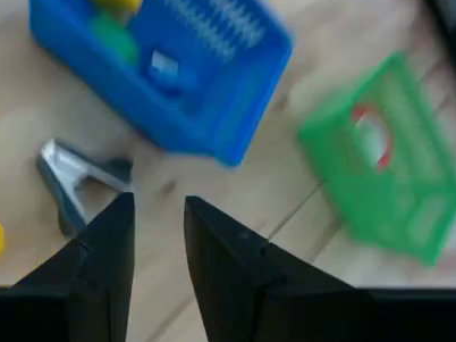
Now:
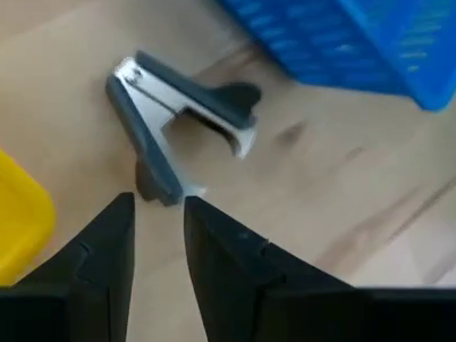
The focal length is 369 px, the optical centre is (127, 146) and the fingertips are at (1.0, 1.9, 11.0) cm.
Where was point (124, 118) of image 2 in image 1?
[47, 183]
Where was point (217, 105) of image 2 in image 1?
[107, 171]
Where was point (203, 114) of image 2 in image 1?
[99, 178]
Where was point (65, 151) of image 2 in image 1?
[8, 208]
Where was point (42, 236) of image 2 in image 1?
out of view
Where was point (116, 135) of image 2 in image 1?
[43, 195]
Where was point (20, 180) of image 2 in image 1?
out of view
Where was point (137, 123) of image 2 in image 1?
[56, 185]
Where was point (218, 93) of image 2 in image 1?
[109, 163]
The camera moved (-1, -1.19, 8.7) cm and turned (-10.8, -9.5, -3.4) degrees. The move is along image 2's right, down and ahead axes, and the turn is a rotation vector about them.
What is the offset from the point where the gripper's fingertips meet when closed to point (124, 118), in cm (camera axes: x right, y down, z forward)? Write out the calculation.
Match in image 1: (47, 183)
Lens distortion: small
With the camera's turn undone = (47, 183) rotated by (10.8, 9.5, 3.4) degrees = (110, 110)
Shift in x = 110 − 124 = -14 px
Pixels from centre = 110 − 127 = -17 px
Depth = (focal length × move right − pixels from centre × move ahead) ÷ shift = (369 × (-1) − (-17) × 8.7) ÷ (-14) = (-369 − (-147.9)) ÷ (-14) = -221.1 ÷ (-14) = 15.8 cm
Right of the camera = (x − centre x) × depth ÷ focal length = (124 − 127) × 15.8 ÷ 369 = -0.1 cm
Down from the camera = (y − centre y) × depth ÷ focal length = (118 − 146) × 15.8 ÷ 369 = -1.2 cm
From the fingertips = (right, down, depth) − fingertips = (-0.1, -1.2, 15.8) − (1.0, 1.9, 11.0) = (-1.1, -3.1, 4.8) cm
Would the fingertips close on that exact spot? no
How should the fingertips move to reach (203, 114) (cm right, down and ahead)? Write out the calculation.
Match in image 1: (99, 178)
Lens distortion: small
With the camera's turn undone = (99, 178) rotated by (10.8, 9.5, 3.4) degrees = (161, 108)
Shift in x = 161 − 203 = -42 px
Pixels from centre = 161 − 127 = 34 px
Depth = (focal length × move right − pixels from centre × move ahead) ÷ shift = (369 × (-1) − 34 × 8.7) ÷ (-42) = (-369 − 295.8) ÷ (-42) = -664.8 ÷ (-42) = 15.8 cm
Right of the camera = (x − centre x) × depth ÷ focal length = (203 − 127) × 15.8 ÷ 369 = 3.3 cm
Down from the camera = (y − centre y) × depth ÷ focal length = (114 − 146) × 15.8 ÷ 369 = -1.4 cm
From the fingertips = (right, down, depth) − fingertips = (3.3, -1.4, 15.8) − (1.0, 1.9, 11.0) = (2.3, -3.3, 4.8) cm
Would the fingertips close on that exact spot? no
